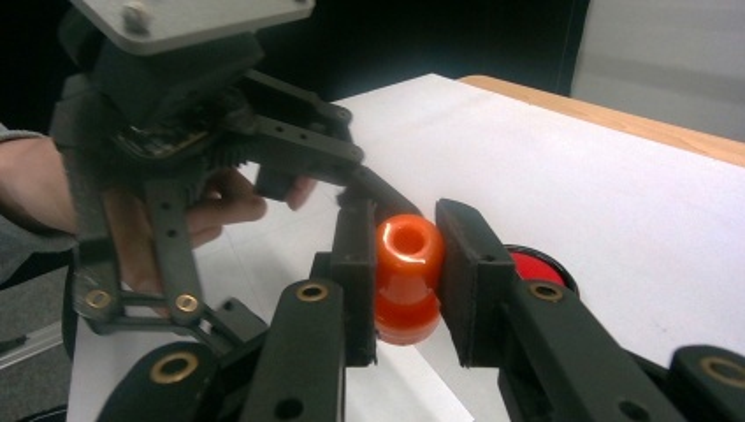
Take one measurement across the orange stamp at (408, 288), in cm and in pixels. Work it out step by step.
True size ≈ 3.2 cm
Opposite edges: (407, 344), (411, 215)
Size in pixels = sqrt((411 - 407)^2 + (344 - 215)^2) = 129 px
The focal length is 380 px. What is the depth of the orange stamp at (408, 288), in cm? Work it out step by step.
Depth = focal length * true size / size in pixels = 380 * 3.2 / 129 = 9.4 cm
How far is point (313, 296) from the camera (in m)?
0.065
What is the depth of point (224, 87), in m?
0.141
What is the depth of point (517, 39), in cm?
133.5
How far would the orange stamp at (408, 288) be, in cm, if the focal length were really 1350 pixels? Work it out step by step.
Depth = focal length * true size / size in pixels = 1350 * 3.2 / 129 = 33.5 cm
